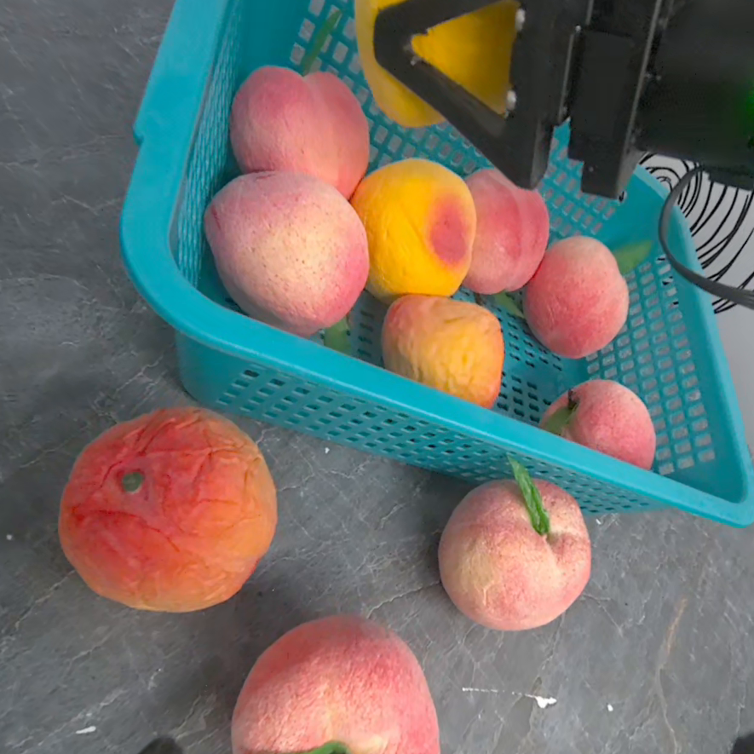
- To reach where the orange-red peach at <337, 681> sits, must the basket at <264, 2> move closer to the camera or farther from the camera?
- closer
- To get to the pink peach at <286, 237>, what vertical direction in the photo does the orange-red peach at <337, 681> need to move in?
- up
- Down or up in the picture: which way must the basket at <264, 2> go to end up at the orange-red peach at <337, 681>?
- down
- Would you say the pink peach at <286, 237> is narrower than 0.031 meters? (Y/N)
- N
